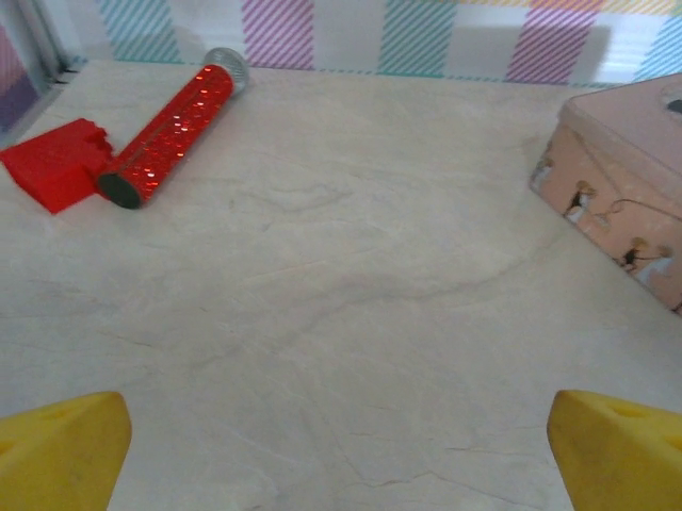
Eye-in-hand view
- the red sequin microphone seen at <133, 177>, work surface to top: 46 mm
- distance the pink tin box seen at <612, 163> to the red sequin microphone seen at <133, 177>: 371 mm
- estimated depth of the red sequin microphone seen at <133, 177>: 329 mm
